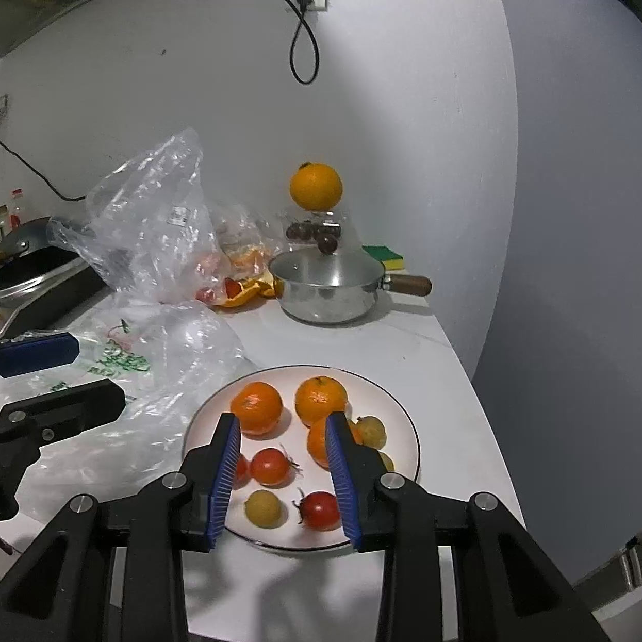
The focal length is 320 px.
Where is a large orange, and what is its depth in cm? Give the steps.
Pixel: (259, 406)
Opposite edges: (246, 386), (270, 431)
Size in the image = √((270 − 246)² + (431 − 386)²) = 51 px
Physical size ≈ 4.1 cm
Depth = focal length × physical size / size in the image = 320 × 4.1 / 51 = 25.7 cm
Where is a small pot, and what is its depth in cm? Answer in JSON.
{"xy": [336, 287], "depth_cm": 38.0}
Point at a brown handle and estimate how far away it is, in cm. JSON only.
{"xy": [414, 284], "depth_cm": 40.8}
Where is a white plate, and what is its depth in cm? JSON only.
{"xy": [368, 399], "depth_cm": 27.1}
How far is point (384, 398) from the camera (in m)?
0.261
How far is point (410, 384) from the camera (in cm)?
31.8
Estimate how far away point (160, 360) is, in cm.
33.9
